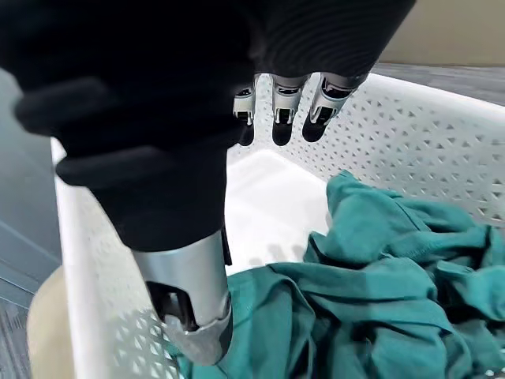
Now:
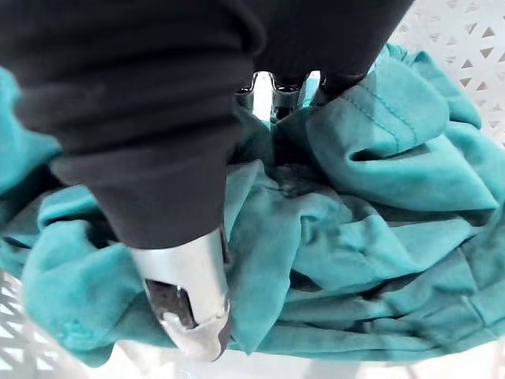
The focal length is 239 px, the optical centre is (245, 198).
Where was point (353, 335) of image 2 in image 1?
out of view
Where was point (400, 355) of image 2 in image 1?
out of view
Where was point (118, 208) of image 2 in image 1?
on the gripper
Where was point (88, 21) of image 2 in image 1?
on the gripper
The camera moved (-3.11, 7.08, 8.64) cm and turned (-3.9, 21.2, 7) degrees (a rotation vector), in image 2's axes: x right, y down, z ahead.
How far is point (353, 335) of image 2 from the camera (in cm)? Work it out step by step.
Same point in image 1: out of view, so can't triangulate
Estimated depth ~ 10.0 cm
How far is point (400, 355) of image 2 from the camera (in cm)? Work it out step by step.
Same point in image 1: out of view, so can't triangulate
Estimated depth ~ 9.9 cm
